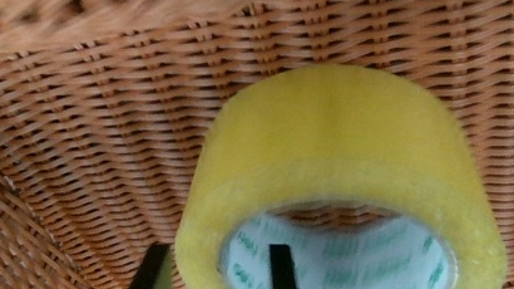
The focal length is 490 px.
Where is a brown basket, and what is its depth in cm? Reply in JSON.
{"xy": [28, 117], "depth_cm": 20.2}
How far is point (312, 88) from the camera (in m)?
0.16
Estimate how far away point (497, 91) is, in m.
0.18
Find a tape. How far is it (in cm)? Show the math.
Location: (332, 133)
Edges: (187, 203), (487, 199)
Span in the image = √((487 - 187)² + (203 - 199)²) = 300 px
Actual span ≈ 9.1 cm
Distance = focal length · actual span / span in the image = 490 · 9.1 / 300 = 14.9 cm
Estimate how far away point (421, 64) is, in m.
0.17
